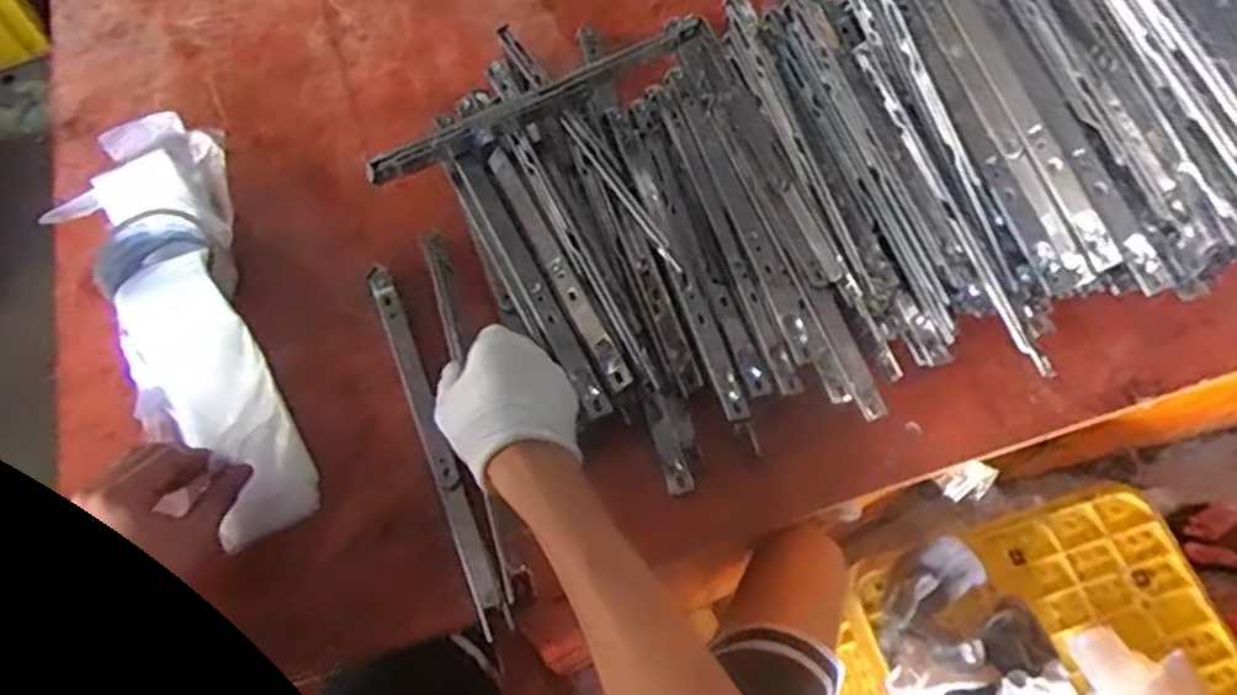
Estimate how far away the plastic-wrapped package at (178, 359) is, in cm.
58.7
